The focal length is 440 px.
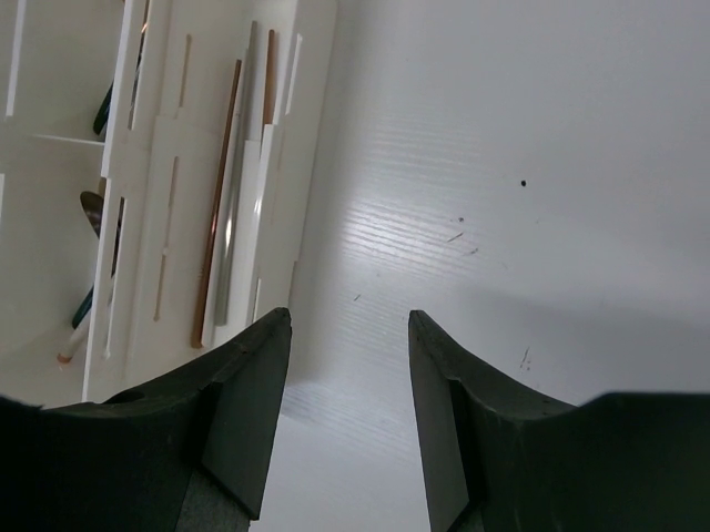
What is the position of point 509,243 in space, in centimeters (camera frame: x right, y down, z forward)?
(8.9, -1.2, 26.7)

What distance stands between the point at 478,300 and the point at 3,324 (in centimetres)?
37.7

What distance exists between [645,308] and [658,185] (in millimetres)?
68

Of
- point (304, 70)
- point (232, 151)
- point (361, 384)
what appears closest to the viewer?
point (304, 70)

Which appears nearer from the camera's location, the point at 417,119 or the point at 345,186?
the point at 417,119

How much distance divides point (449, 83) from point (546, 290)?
144 millimetres

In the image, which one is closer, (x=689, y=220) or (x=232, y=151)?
(x=689, y=220)

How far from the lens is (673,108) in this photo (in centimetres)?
23.3

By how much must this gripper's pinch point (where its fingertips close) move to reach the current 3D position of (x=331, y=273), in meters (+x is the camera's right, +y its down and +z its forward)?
(-0.018, -0.012, 0.164)

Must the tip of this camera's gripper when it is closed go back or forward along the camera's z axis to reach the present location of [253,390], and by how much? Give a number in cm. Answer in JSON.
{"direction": "back", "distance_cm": 4.8}

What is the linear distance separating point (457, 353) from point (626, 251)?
19.2 centimetres

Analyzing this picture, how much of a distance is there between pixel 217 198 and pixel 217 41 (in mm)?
115

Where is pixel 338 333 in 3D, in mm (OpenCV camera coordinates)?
(-18, 50, 312)

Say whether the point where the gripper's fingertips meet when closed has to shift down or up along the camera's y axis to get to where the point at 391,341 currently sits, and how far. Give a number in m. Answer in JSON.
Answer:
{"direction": "down", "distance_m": 0.035}

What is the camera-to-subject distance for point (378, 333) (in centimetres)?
30.1

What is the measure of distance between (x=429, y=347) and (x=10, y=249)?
0.387 m

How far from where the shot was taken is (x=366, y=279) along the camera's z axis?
0.995 feet

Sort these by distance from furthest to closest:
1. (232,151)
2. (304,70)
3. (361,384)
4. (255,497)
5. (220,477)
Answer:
(232,151) > (361,384) > (304,70) > (255,497) > (220,477)

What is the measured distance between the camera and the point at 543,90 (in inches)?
10.13

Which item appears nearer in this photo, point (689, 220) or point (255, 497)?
point (255, 497)

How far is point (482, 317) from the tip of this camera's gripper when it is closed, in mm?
149

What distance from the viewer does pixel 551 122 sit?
0.840ft

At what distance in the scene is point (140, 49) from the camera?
0.271 m

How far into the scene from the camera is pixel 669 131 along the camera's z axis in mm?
234

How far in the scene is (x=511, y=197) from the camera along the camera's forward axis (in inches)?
10.47

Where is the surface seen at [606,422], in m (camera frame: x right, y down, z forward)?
(0.019, 0.012, 0.033)

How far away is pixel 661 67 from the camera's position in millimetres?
234
